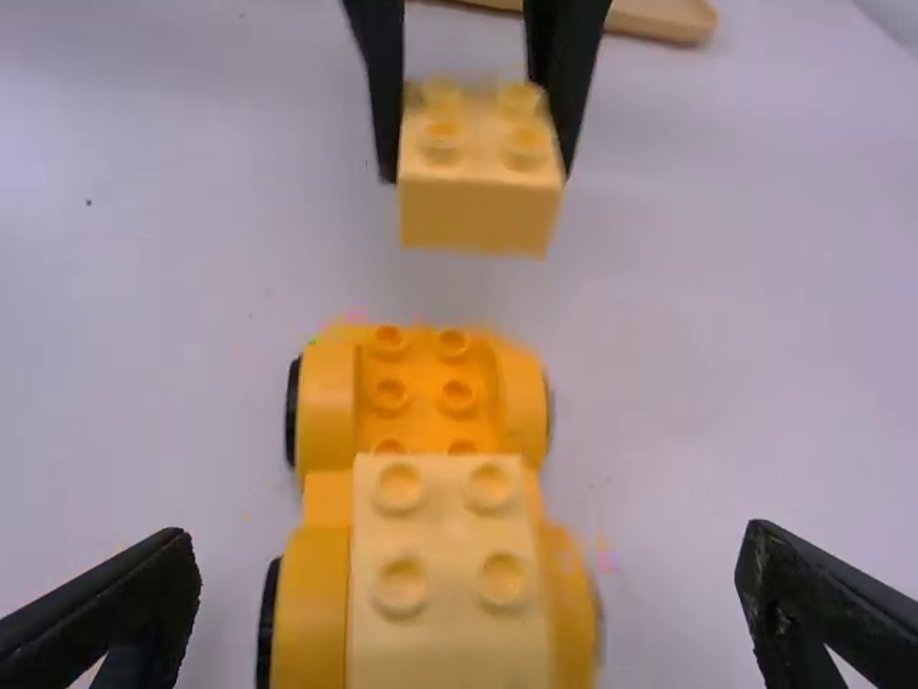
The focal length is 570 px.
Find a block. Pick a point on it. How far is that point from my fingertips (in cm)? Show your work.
Where the fingertips would meet: pixel (464, 557), depth ≈ 9.5 cm
Block: pixel (479, 157), depth ≈ 11.3 cm
Forward = object depth − fingertip depth = 11.3 − 9.5 = 1.8 cm
Right of the fingertips ≈ 0.3 cm
Down from the fingertips ≈ -7.4 cm
Total distance = √(forward² + right² + down²) = √(1.8² + 0.3² + (-7.4)²) = 7.6 cm
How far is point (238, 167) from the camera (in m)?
0.22
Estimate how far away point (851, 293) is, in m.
0.24
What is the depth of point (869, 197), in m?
0.30
